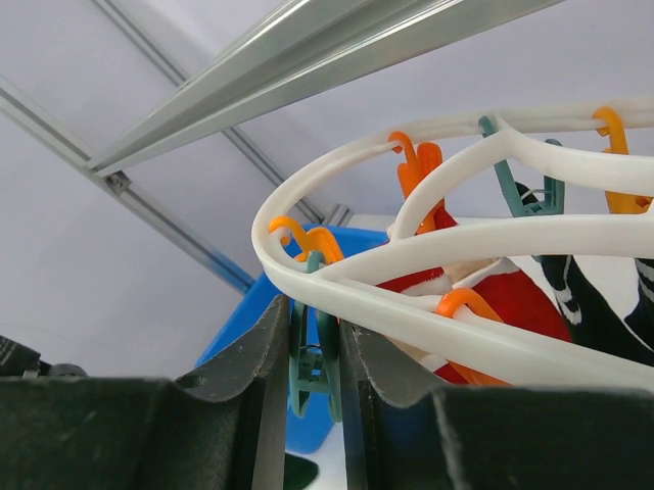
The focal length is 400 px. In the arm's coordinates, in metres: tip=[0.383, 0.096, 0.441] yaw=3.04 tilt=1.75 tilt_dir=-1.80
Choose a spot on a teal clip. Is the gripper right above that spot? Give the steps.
Teal clip: at (314, 373)
Where the gripper would land: (316, 302)
Gap right in the image ≈ -0.002 m
Gap up in the image ≈ -0.027 m
Image right, in the arm's axes = (cos(yaw), sin(yaw)) = (cos(3.04), sin(3.04)) = (-0.995, 0.101)
Image up, in the arm's axes = (-sin(yaw), cos(yaw)) = (-0.101, -0.995)
Move = gap right * image right + gap up * image up = -0.002 * (-0.995, 0.101) + (-0.027) * (-0.101, -0.995) = (0.005, 0.027) m
Goal = tip + move = (0.383, 0.096) + (0.005, 0.027) = (0.388, 0.123) m
Length of the move = sqrt(0.005^2 + 0.027^2) = 0.027 m
Lined up (within 0.02 m)? 0.027 >= 0.02, so no
